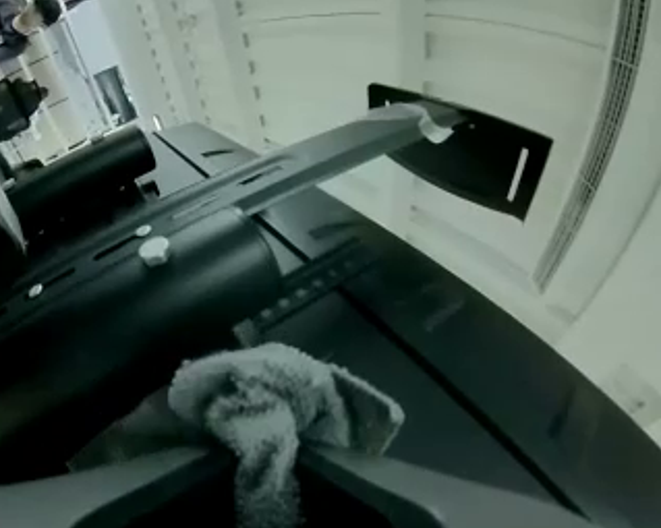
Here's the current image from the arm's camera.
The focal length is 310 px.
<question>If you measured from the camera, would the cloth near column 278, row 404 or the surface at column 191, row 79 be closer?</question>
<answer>cloth near column 278, row 404</answer>
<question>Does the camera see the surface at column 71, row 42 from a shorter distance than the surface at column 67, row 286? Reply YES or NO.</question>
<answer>NO</answer>
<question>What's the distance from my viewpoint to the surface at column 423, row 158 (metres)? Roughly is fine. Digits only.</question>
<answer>0.43</answer>
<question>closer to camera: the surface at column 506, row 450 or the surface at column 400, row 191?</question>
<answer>surface at column 506, row 450</answer>
